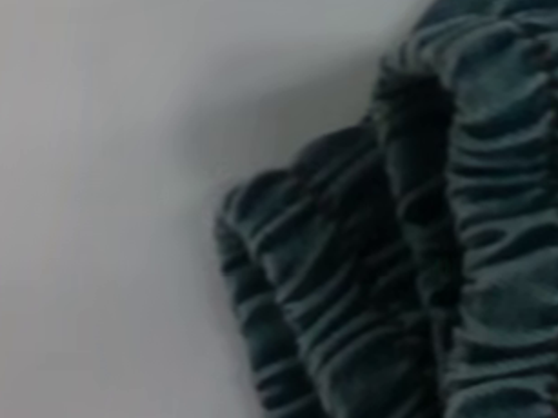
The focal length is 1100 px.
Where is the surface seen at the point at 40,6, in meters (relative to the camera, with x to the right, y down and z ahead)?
(-0.056, -0.047, 0.259)

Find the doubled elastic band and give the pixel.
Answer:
(508,293)

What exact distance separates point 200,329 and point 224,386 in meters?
0.013

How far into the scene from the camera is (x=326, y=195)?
0.722ft

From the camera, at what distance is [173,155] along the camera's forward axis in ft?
0.800

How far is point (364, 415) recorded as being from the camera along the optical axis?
0.693 feet

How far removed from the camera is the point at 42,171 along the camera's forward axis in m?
0.245

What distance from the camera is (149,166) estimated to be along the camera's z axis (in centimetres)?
24.3

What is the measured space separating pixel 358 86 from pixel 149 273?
62 mm

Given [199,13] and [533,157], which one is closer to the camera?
[533,157]

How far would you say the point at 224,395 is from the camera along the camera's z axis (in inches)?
8.96

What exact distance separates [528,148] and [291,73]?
70 millimetres

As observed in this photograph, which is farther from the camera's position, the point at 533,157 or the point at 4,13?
the point at 4,13

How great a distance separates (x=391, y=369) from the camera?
212mm

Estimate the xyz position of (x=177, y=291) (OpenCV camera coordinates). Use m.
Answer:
(-0.021, 0.017, 0.234)

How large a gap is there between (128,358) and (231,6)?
84 mm

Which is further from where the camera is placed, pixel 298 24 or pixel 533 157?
pixel 298 24

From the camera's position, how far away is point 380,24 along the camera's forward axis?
0.251 meters
